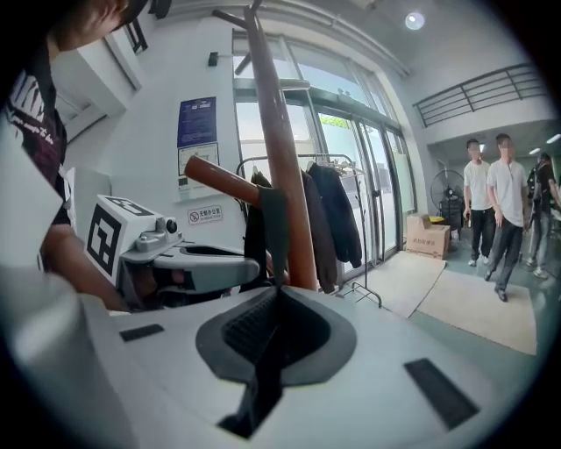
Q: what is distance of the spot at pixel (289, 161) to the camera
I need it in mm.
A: around 123 mm
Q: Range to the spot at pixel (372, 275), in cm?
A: around 160.1 cm
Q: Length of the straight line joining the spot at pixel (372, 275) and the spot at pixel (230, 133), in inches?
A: around 91.9 in
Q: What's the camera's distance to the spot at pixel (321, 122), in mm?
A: around 1452 mm
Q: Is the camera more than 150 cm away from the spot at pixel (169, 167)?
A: no
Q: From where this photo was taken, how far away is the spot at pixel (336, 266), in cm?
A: around 76.9 cm
